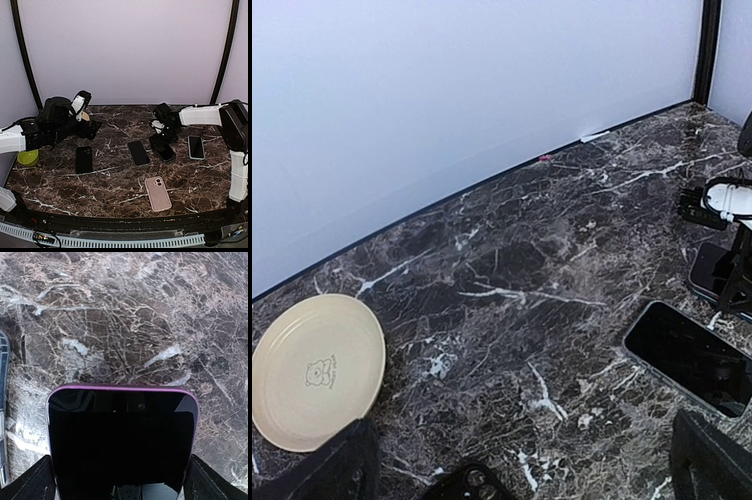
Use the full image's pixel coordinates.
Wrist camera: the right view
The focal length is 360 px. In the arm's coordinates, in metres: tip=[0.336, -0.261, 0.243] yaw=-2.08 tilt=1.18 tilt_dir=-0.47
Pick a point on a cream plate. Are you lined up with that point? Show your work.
Cream plate: pixel (316, 370)
Going straight down, the gripper lands at: (551, 496)
Offset right in the picture ≈ -0.267 m
Offset up in the picture ≈ 0.123 m
Picture right, in the arm's axes = (cos(yaw), sin(yaw)) = (cos(-2.08), sin(-2.08)) = (-0.487, -0.873)
Picture up, in the arm's axes = (-sin(yaw), cos(yaw)) = (0.873, -0.487)
Move = offset right × picture right + offset up × picture up = -0.267 × (-0.487, -0.873) + 0.123 × (0.873, -0.487) = (0.237, 0.173) m
Target = tip + move = (0.336, -0.261) + (0.237, 0.173) = (0.573, -0.088) m
Distance to move = √(0.237² + 0.173²) = 0.293 m
Lined up (within 0.02 m)? 0.293 ≥ 0.02, so no
